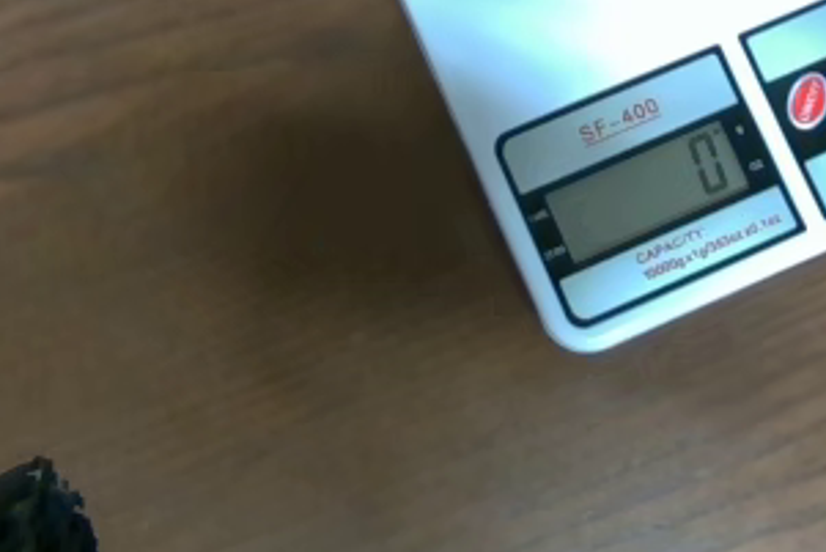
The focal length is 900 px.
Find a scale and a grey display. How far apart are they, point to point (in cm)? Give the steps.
Scale: pixel (734, 81), depth ≈ 24.1 cm
Grey display: pixel (679, 177), depth ≈ 23.7 cm
Offset across the image ≈ 3.0 cm
Depth offset = 24.1 - 23.7 = 0.4 cm
Distance = sqrt(offset across the image^2 + depth offset^2) = sqrt(3.0^2 + 0.4^2) = 3.0 cm
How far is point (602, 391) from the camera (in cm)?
24.1
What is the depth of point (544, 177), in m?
0.24
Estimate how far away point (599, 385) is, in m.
0.24
